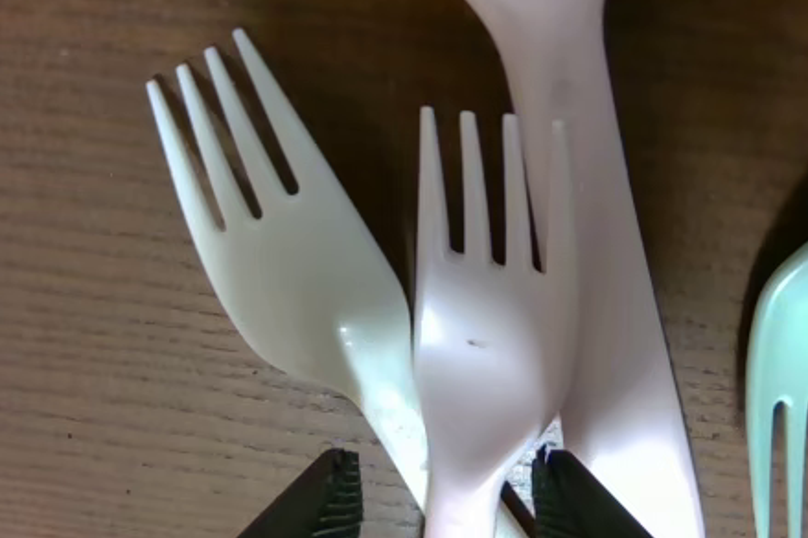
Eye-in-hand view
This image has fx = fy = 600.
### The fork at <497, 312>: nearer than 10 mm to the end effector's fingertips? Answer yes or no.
No.

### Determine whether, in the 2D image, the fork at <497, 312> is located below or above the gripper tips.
Above.

